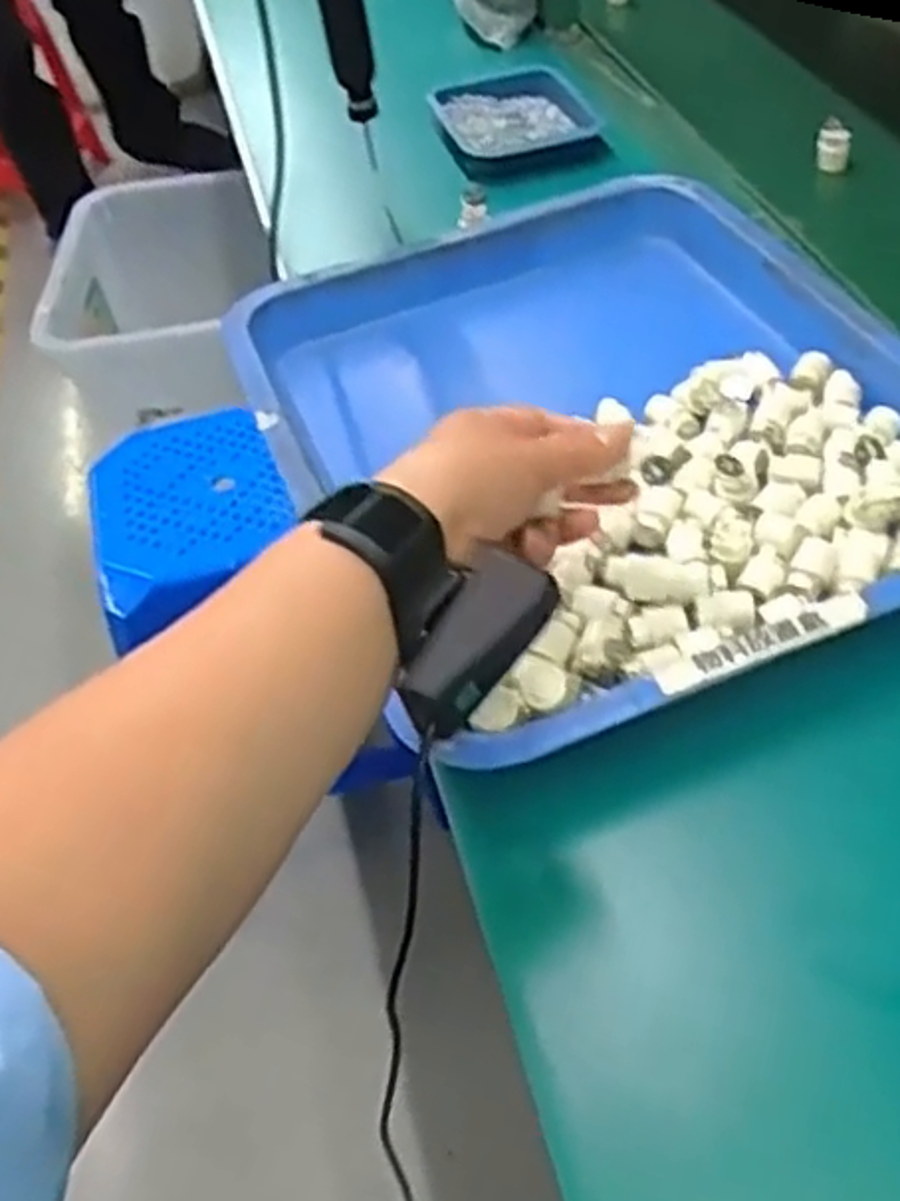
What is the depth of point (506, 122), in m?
0.995
